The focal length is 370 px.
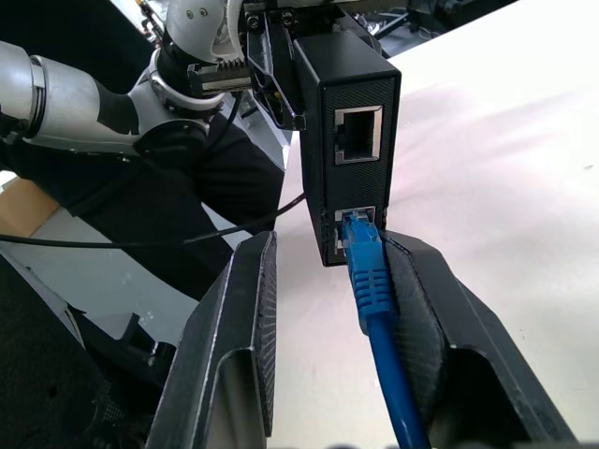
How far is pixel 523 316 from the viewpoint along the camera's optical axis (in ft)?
0.614

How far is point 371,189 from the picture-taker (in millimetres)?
107

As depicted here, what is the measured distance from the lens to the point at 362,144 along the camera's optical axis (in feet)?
0.328

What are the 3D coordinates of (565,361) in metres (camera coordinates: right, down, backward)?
(0.122, 0.062, -0.164)

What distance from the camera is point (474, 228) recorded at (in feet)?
0.795

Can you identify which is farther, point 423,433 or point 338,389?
point 338,389

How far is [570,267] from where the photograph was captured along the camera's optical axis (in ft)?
0.630

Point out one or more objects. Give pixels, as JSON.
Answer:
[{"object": "bright-blue Ethernet cable", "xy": [375, 308]}]

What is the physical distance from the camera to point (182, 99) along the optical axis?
11.40 inches

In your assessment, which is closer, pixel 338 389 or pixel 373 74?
pixel 373 74

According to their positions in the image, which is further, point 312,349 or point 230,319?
point 312,349

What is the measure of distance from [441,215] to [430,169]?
0.059 m

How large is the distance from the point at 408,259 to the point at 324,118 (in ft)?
0.137

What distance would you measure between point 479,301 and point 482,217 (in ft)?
0.668

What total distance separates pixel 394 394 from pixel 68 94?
295 millimetres

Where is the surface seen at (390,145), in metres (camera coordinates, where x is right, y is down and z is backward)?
(0.026, -0.021, -0.100)

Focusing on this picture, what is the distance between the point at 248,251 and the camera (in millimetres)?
81

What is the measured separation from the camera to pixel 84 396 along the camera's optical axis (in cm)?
28.4
